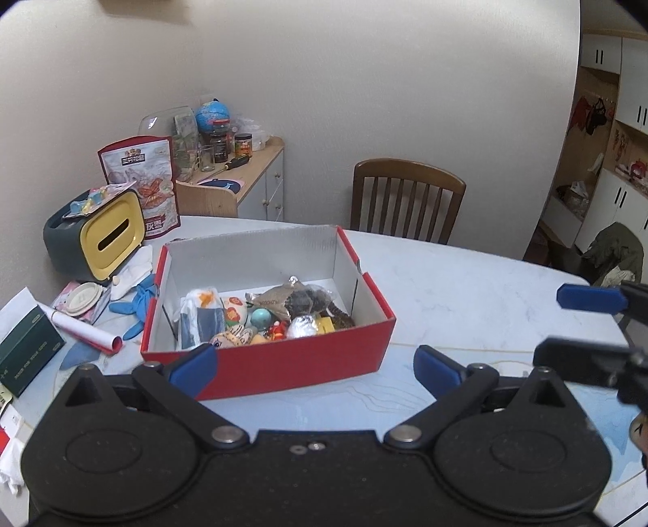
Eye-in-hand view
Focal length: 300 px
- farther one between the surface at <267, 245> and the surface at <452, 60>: The surface at <452, 60>
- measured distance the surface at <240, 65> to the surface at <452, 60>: 86.2 centimetres
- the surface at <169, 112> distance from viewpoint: 74.4 centimetres
